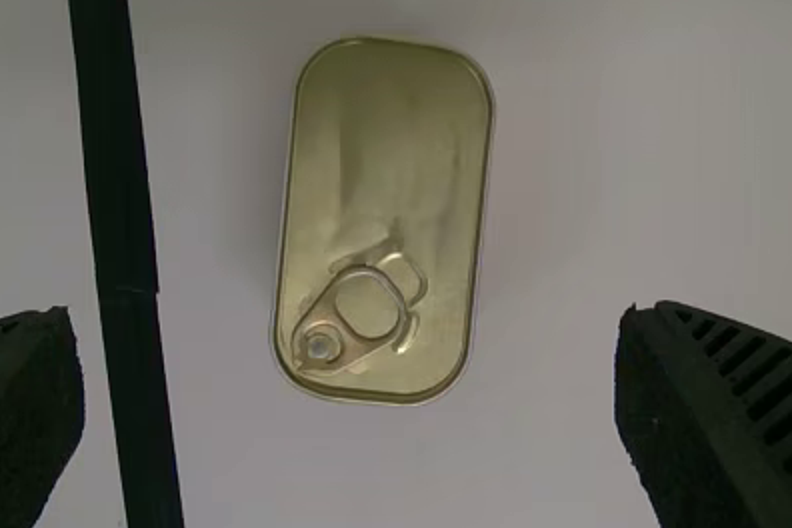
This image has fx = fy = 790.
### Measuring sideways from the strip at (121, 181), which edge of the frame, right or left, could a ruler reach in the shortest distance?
Left

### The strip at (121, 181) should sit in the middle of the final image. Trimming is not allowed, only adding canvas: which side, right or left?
Left

